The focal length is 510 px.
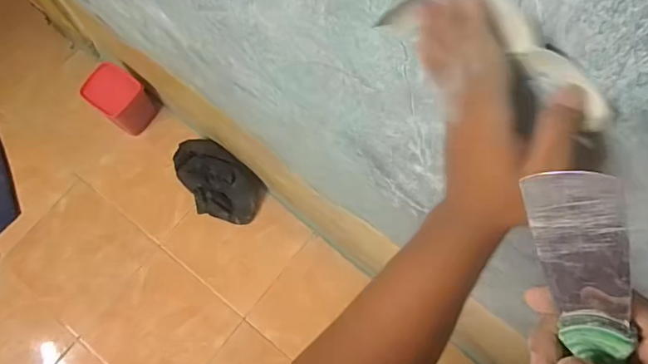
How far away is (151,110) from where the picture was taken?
141.6 cm

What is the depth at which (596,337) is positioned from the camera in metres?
0.238

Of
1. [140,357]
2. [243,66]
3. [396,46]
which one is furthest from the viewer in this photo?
[140,357]

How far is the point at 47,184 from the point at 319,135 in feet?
3.346

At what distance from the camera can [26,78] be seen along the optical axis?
1.532 m

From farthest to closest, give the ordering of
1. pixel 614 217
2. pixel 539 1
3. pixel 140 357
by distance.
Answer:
pixel 140 357
pixel 539 1
pixel 614 217

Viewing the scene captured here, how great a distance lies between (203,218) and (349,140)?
32.64 inches

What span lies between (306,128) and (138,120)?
851 mm

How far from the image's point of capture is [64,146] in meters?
1.426

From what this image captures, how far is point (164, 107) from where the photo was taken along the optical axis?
4.748 feet

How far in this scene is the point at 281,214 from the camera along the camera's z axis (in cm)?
135.5

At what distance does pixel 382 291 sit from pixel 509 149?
0.130m

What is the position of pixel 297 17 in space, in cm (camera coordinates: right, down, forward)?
(-2.4, -15.0, 46.4)

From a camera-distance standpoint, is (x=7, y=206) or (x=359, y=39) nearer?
(x=359, y=39)

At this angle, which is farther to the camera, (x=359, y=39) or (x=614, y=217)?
(x=359, y=39)

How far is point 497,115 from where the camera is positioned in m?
0.314

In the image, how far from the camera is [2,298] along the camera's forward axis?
133.9cm

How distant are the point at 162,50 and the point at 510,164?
792mm

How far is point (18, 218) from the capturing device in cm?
137.7

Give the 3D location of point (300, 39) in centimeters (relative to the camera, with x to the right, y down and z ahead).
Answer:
(-2.3, -14.1, 50.2)

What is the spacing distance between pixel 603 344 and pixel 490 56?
0.545 feet

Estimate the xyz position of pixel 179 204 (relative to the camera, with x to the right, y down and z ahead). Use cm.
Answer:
(-39.2, 6.0, 137.6)

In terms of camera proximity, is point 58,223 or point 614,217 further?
point 58,223
